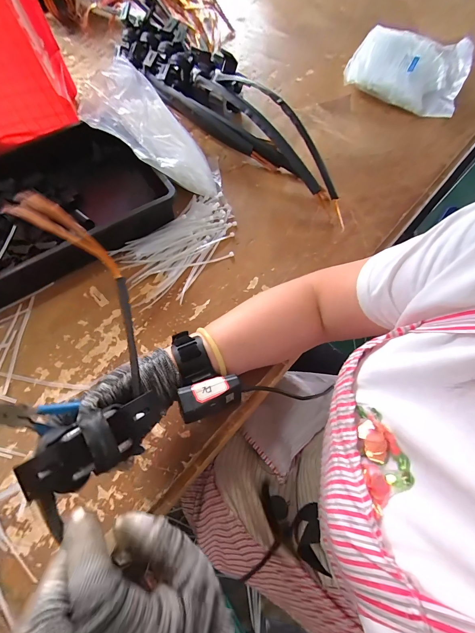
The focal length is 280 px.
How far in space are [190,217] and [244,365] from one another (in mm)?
271

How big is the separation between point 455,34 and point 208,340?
4.535 ft

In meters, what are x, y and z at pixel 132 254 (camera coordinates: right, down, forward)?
(-0.168, -0.100, 0.457)

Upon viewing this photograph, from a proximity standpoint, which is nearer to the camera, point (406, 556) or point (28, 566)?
point (406, 556)

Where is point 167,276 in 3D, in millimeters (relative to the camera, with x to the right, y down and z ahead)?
(-108, -61, 439)

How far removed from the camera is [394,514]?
18.3 centimetres

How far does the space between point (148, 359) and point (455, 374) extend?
273 millimetres

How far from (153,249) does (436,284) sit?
1.263ft

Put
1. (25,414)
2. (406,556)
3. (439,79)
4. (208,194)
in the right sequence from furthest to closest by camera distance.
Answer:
(439,79) → (208,194) → (25,414) → (406,556)

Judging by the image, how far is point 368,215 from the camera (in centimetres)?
48.8

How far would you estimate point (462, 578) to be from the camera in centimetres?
14.3

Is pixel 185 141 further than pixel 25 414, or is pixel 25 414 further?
pixel 185 141

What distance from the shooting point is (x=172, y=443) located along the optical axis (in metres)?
0.35

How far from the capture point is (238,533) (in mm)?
434

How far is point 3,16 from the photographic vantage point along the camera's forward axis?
1.294 feet

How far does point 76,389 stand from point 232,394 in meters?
0.22

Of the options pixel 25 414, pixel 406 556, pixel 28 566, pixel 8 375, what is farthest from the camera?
pixel 8 375

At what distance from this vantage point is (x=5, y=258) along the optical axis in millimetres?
423

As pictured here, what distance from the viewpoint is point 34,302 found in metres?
0.43

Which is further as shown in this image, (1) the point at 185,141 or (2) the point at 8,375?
(1) the point at 185,141

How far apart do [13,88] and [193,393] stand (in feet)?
1.91

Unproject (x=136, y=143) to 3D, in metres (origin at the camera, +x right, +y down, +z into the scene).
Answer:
(-0.158, -0.270, 0.448)

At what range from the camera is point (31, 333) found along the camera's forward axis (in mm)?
412
